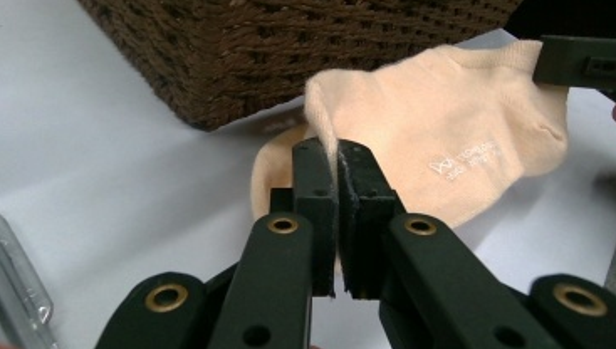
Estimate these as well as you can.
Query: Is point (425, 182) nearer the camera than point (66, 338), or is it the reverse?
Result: point (66, 338)
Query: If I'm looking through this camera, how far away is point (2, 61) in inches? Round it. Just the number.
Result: 6
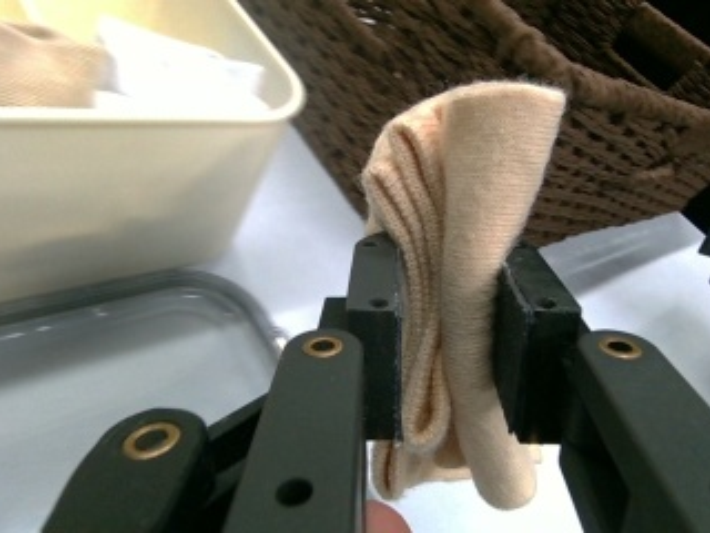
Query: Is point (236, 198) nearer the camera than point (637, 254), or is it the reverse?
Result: point (236, 198)
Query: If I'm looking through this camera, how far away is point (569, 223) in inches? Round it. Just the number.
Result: 12
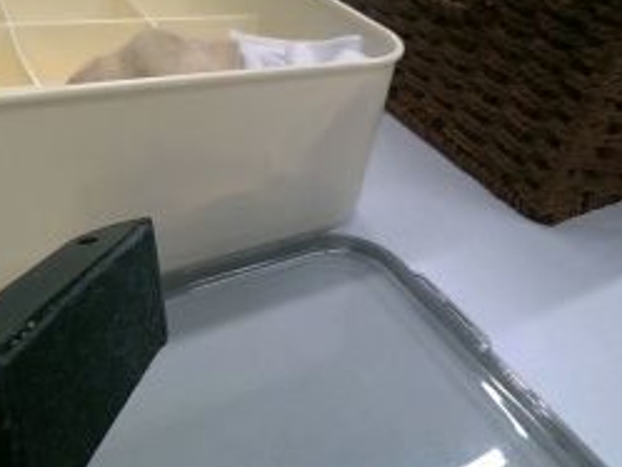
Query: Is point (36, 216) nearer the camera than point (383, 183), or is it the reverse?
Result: point (36, 216)
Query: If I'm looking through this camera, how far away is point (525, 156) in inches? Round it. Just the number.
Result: 10
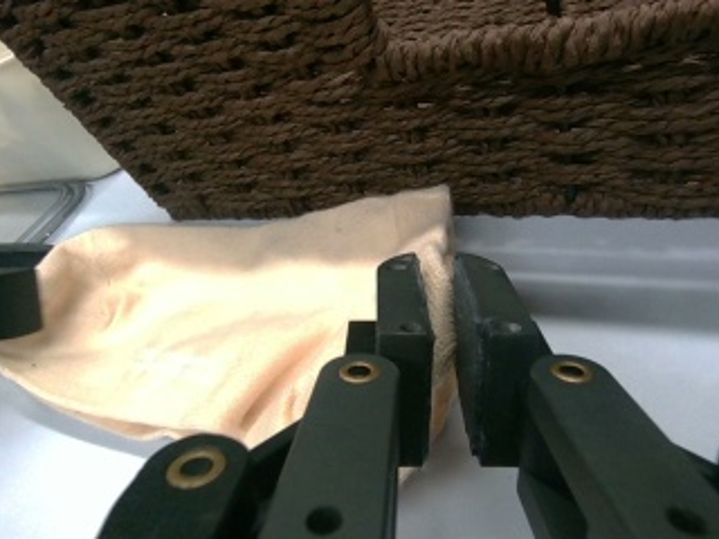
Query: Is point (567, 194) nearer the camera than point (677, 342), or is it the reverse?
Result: point (677, 342)
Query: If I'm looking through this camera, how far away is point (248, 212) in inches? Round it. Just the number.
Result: 8
